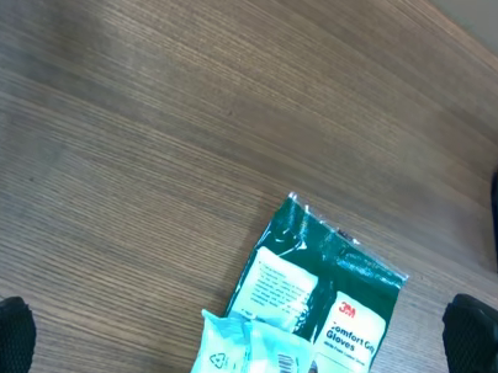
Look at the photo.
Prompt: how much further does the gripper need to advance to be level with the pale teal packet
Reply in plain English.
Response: Roughly 98mm.

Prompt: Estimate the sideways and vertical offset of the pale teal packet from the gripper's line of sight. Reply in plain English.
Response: That's 1mm to the right and 141mm down.

